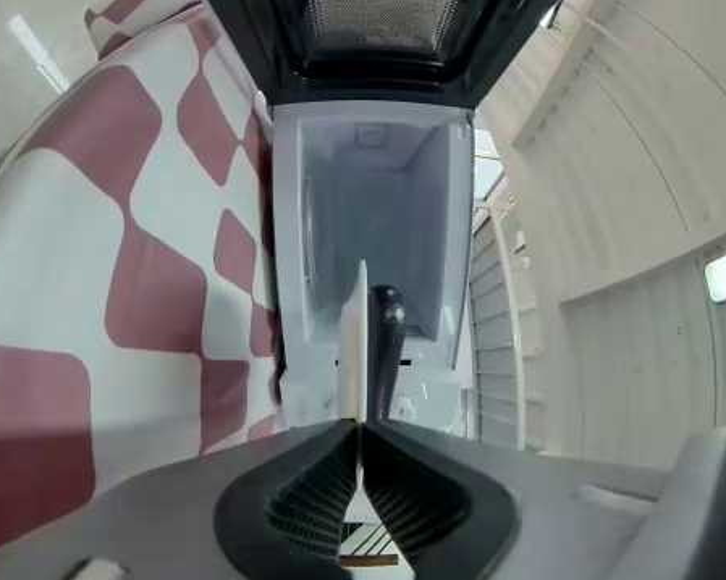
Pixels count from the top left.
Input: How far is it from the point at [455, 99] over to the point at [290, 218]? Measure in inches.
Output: They're about 9 in apart.
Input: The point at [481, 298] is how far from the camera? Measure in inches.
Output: About 71 in.
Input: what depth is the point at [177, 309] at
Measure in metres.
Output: Around 0.13 m.
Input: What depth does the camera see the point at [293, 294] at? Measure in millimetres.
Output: Approximately 295 mm.
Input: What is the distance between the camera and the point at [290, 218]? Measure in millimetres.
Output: Roughly 275 mm from the viewpoint.
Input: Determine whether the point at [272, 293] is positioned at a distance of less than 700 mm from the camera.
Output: yes
